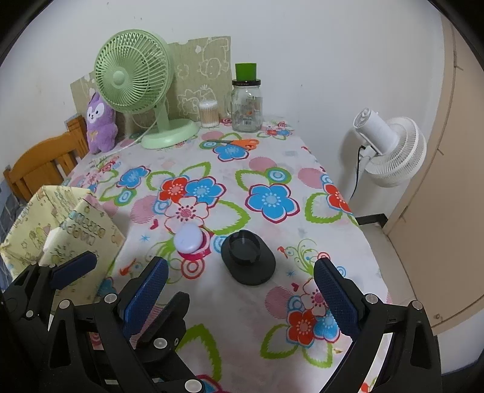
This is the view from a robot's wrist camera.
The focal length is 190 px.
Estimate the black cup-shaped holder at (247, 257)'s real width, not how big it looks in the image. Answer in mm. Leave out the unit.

53

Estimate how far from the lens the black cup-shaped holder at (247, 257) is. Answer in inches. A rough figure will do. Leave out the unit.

8

